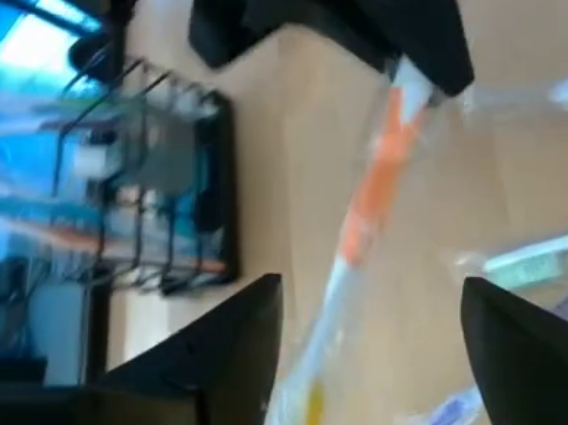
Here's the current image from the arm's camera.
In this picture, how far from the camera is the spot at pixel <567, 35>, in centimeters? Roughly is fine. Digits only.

21

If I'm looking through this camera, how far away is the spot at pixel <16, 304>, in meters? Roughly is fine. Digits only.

3.00

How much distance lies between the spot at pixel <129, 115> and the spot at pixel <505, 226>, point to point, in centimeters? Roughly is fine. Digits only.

22

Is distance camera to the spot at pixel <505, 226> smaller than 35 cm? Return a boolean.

true

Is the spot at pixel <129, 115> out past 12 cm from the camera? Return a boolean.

true

